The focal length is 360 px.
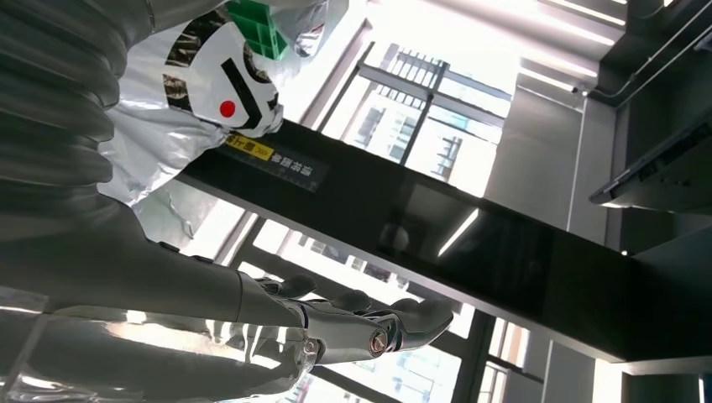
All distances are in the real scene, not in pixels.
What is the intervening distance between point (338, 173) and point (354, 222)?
7.8 cm

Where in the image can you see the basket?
[261, 20]

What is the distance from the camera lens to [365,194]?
1.682 feet

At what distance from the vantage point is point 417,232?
49.4cm

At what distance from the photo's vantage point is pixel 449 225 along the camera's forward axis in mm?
502

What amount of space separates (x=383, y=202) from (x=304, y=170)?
12.2 centimetres

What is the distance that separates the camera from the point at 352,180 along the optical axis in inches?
20.49

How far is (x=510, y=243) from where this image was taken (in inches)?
19.52

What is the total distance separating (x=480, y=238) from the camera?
0.50 meters

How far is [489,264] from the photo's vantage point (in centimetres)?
48.2

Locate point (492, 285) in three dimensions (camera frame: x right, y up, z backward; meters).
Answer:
(0.179, -0.103, -0.471)

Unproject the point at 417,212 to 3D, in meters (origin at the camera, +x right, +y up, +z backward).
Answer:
(0.088, -0.010, -0.507)

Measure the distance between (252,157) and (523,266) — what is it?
405mm

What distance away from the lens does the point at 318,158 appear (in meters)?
0.53

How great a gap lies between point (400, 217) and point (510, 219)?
157mm
